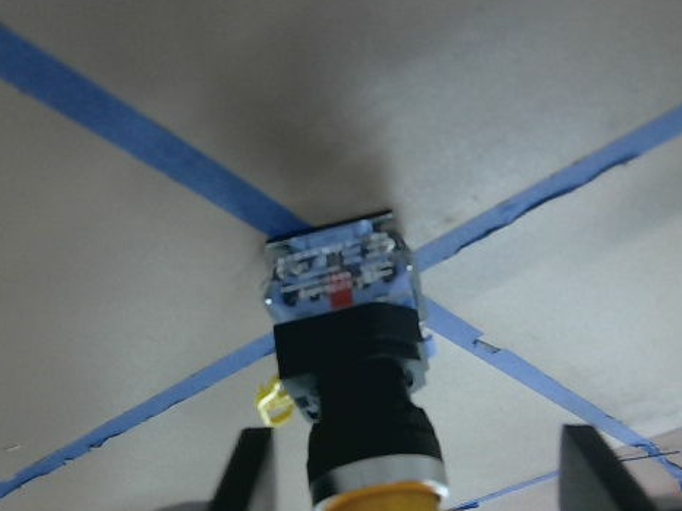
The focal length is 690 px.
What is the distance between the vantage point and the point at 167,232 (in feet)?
0.535

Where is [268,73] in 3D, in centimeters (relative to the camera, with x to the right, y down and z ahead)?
(-1.3, -3.4, 12.9)

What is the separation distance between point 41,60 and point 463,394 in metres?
0.199

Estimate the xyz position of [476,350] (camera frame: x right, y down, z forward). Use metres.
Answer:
(0.048, 0.033, 0.238)

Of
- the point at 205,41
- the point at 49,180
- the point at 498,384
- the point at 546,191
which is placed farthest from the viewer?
the point at 498,384

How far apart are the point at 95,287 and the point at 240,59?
8.1 cm

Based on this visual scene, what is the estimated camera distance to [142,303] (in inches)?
7.33

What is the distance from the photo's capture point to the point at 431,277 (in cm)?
19.4

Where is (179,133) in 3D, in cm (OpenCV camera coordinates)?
(-3.2, -2.4, 13.9)

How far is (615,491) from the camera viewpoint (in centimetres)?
11.4

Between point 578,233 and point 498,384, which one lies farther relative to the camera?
point 498,384

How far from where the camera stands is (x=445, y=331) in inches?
8.77

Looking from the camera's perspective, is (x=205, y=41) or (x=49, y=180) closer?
(x=205, y=41)

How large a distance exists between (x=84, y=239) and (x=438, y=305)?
4.01 inches

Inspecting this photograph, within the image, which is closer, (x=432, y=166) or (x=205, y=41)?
(x=205, y=41)

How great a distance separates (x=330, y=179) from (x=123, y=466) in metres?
0.187

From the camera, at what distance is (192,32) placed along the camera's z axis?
0.394 ft

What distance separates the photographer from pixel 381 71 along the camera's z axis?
5.18 inches

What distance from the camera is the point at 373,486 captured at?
0.416ft

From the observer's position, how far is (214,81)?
0.423 feet

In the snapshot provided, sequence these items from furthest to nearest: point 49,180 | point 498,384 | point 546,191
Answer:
point 498,384, point 546,191, point 49,180

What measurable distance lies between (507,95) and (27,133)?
9.5 centimetres

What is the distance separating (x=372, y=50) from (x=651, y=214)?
0.099 meters
